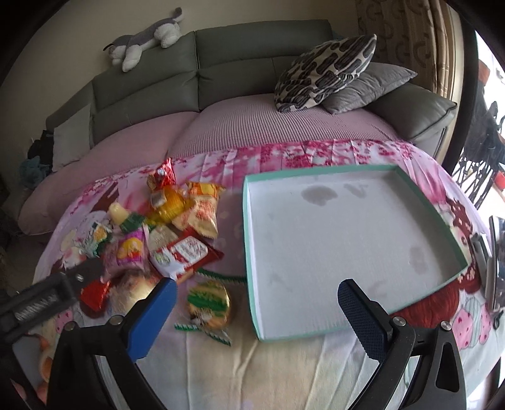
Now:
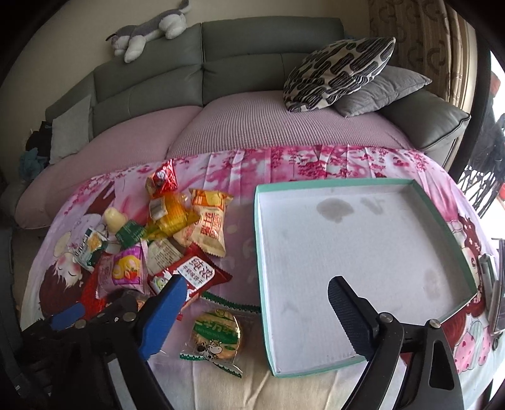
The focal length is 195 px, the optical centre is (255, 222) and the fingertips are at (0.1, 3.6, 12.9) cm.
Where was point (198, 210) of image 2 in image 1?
[193, 198]
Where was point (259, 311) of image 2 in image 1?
[246, 283]
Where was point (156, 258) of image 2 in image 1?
[156, 241]
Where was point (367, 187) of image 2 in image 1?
[350, 174]
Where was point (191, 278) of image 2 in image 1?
[186, 254]
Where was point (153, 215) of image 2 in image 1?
[154, 204]
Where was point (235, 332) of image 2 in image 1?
[224, 299]
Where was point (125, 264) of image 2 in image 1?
[129, 246]
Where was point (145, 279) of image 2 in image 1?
[146, 258]
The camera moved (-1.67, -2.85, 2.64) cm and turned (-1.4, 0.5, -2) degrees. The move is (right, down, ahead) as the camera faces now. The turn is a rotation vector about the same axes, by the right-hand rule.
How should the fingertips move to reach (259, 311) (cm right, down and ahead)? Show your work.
In image 1: (246, 283)
Lens distortion: too large to triangulate
Depth ≈ 17.4 cm
Right of the camera ≈ 0.4 cm
Down from the camera ≈ 8.5 cm
Offset = (right, down, depth) - fingertips = (0.4, 8.5, 17.4) - (0.1, 3.6, 12.9) = (0.3, 4.9, 4.5) cm
Between the fingers? no
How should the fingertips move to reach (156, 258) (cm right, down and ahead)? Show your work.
In image 1: (156, 241)
Lens distortion: too large to triangulate
Depth ≈ 21.9 cm
Right of the camera ≈ -12.5 cm
Down from the camera ≈ 4.5 cm
Offset = (right, down, depth) - fingertips = (-12.5, 4.5, 21.9) - (0.1, 3.6, 12.9) = (-12.6, 0.9, 9.0) cm
Between the fingers? no
